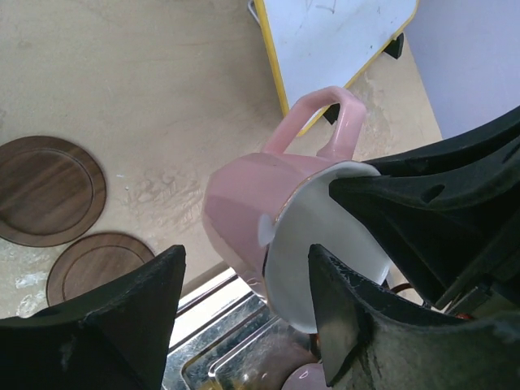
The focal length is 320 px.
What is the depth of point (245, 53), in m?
0.348
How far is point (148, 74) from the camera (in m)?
0.299
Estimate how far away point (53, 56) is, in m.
0.263
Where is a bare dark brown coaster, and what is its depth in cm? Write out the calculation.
Position in the image: (53, 187)
Edges: (53, 137), (53, 245)
Size in the image = 245 - 137 = 108 px
Physical size ≈ 8.9 cm
Depth = focal length × physical size / size in the image = 320 × 8.9 / 108 = 26.4 cm
